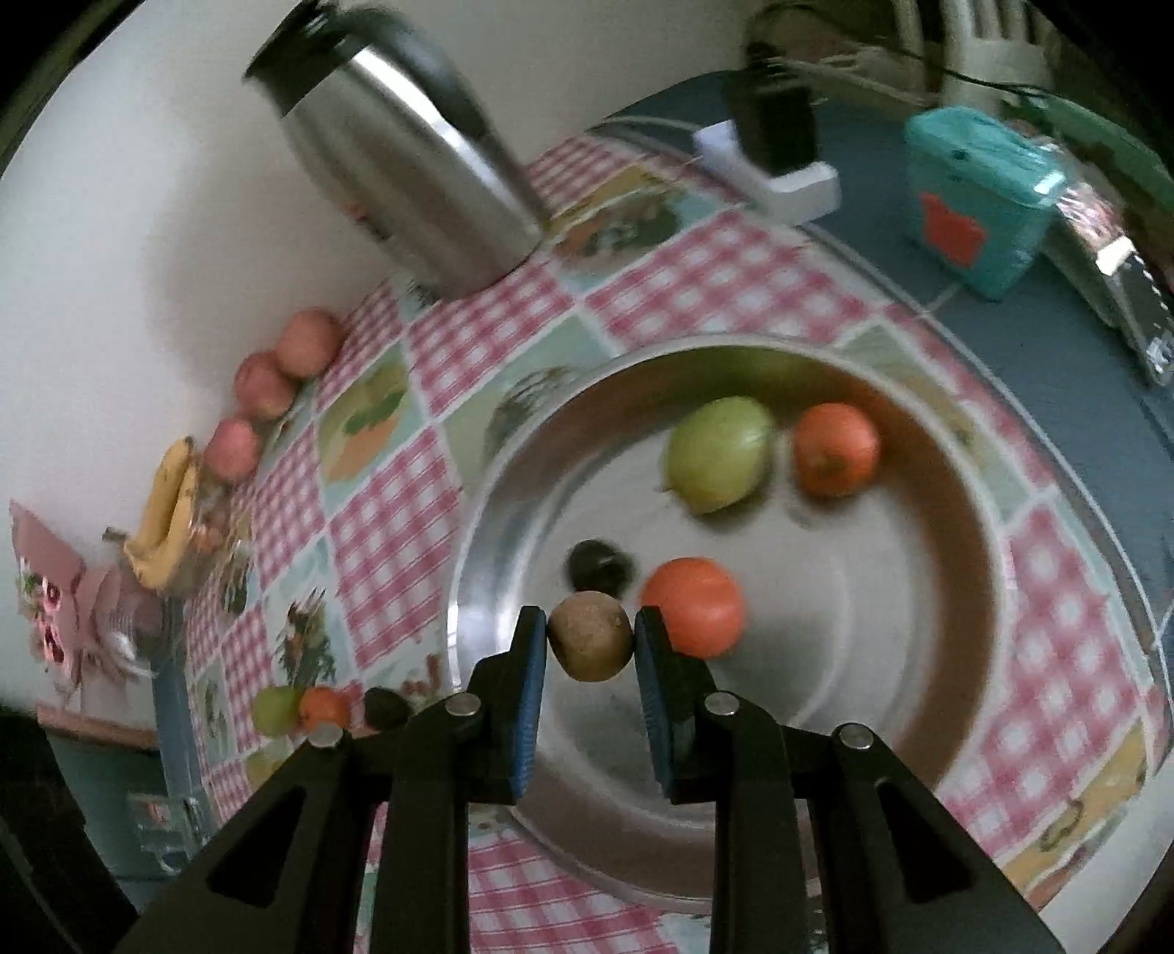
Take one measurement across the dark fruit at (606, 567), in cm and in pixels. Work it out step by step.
Actual size ≈ 3.3 cm
Edges: (565, 562), (636, 572)
Size in pixels = √((636 - 565)² + (572 - 562)²) = 72 px
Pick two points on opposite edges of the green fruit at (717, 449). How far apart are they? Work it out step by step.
Actual size ≈ 4.1 cm
Edges: (699, 407), (741, 501)
Size in pixels = √((741 - 699)² + (501 - 407)²) = 103 px
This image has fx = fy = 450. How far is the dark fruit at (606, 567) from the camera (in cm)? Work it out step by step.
Distance = focal length · actual size / size in pixels = 450 · 3.3 / 72 = 20.6 cm
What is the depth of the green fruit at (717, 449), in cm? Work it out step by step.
Distance = focal length · actual size / size in pixels = 450 · 4.1 / 103 = 17.9 cm
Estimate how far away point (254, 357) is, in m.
0.381
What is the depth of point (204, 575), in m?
0.421
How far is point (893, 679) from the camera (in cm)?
13.8
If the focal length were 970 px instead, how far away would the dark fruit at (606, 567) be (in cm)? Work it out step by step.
Distance = focal length · actual size / size in pixels = 970 · 3.3 / 72 = 44.5 cm
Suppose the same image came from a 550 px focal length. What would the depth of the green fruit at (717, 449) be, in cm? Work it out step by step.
Distance = focal length · actual size / size in pixels = 550 · 4.1 / 103 = 21.9 cm
